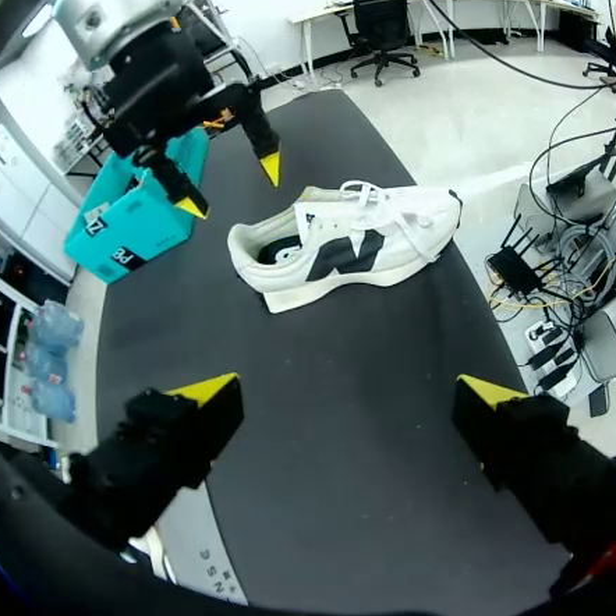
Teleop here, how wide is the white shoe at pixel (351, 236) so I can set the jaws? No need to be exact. Probably around 0.12 metres.
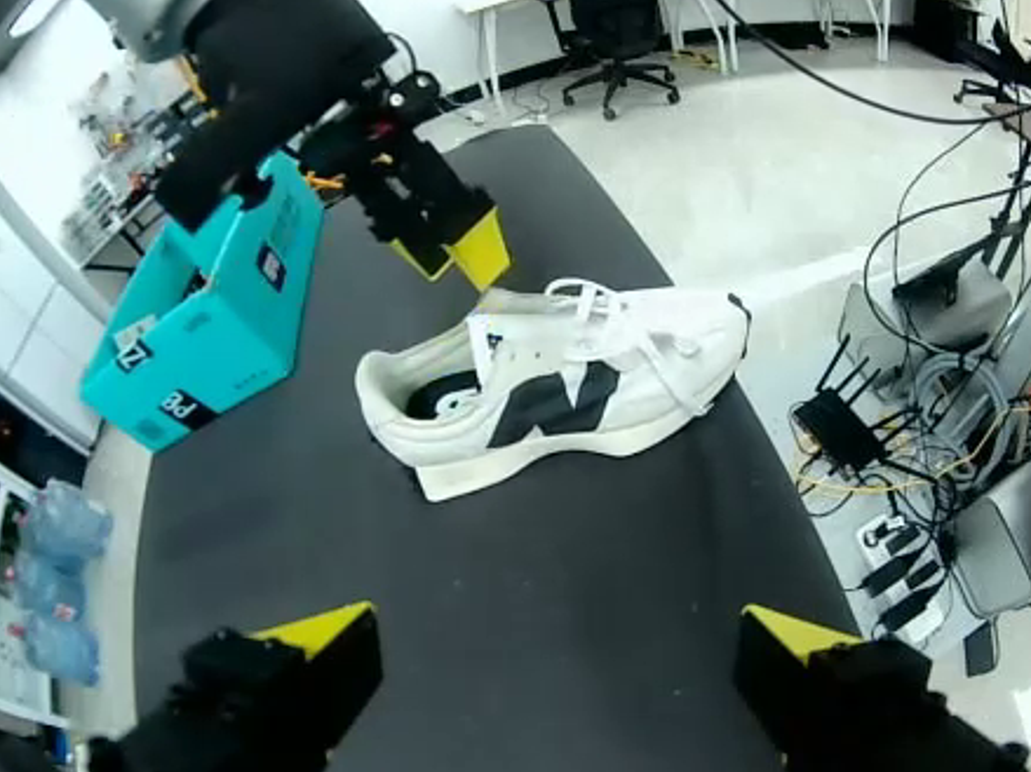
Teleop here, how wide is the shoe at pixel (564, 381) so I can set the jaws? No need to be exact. Probably around 0.12 metres.
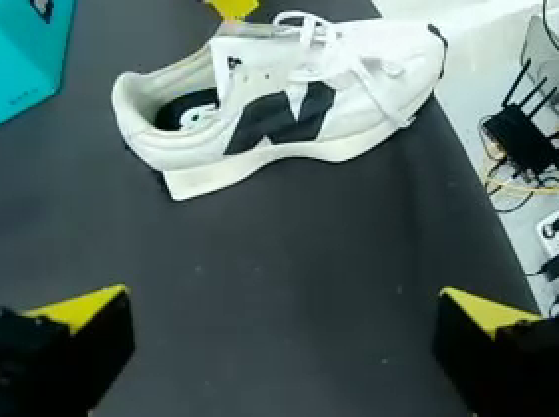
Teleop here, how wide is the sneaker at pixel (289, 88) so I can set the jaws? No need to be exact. Probably around 0.12 metres.
